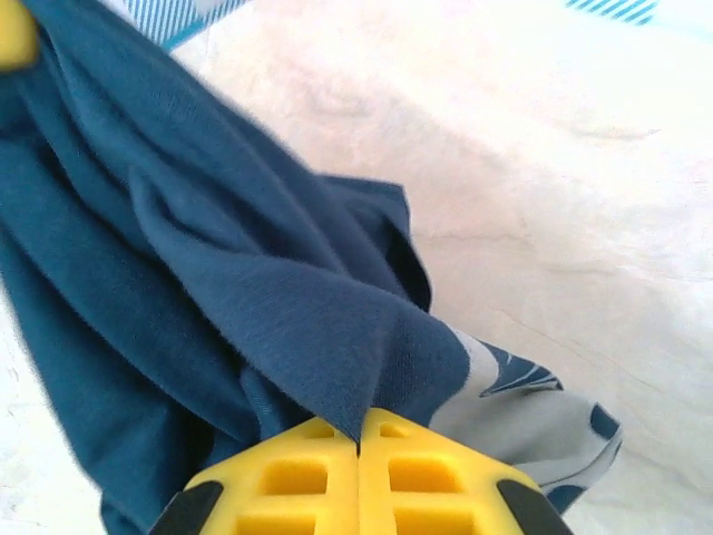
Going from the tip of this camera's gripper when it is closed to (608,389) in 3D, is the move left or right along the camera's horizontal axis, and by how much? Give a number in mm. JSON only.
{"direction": "right", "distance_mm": 149}

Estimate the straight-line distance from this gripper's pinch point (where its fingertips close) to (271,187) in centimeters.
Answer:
5.9

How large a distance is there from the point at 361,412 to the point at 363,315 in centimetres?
2.0

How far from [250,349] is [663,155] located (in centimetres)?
37.0

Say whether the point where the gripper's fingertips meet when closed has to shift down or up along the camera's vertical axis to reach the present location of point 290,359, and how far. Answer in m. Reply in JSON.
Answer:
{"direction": "up", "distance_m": 0.018}

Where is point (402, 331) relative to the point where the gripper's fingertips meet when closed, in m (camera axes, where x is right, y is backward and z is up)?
(0.010, -0.006, 0.021)

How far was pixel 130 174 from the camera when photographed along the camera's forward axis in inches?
3.88

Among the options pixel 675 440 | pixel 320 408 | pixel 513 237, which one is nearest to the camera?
pixel 320 408

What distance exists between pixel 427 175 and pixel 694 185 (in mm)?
192

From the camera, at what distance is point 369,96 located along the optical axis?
0.44 m

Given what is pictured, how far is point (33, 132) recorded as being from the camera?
10.9 centimetres

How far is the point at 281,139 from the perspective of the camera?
1.421 ft

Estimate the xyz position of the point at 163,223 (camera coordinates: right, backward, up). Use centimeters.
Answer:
(-4.1, -9.5, 1.0)

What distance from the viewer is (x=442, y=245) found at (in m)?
0.33

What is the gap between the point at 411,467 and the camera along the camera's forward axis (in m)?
0.07

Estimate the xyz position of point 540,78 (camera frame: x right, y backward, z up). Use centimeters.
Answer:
(17.5, -40.1, 17.6)

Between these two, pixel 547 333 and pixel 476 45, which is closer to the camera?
pixel 547 333

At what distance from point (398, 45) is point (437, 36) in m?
0.04

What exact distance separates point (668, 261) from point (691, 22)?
0.25 m

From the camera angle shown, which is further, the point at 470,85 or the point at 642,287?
the point at 470,85

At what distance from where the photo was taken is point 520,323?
0.29 meters

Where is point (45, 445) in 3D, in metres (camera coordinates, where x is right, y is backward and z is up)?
(-0.219, -0.311, -0.126)

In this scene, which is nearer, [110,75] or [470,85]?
[110,75]

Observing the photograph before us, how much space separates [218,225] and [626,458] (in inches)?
9.93

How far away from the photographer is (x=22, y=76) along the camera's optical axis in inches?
4.17

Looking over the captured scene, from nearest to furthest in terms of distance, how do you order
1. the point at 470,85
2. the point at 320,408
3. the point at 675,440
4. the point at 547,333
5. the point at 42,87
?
the point at 320,408
the point at 42,87
the point at 675,440
the point at 547,333
the point at 470,85

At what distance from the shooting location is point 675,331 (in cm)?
26.3
